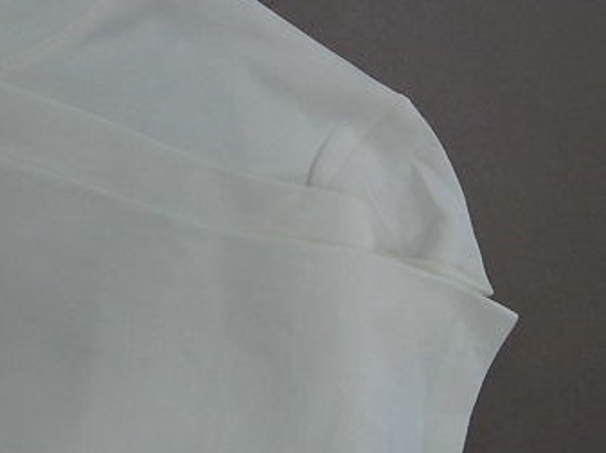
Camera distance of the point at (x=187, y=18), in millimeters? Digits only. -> 314
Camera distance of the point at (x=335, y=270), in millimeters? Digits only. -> 302
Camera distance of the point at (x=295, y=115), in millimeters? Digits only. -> 317
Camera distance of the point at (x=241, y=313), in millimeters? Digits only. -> 285
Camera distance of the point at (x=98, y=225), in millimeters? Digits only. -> 278
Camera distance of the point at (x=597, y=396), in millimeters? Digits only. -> 323
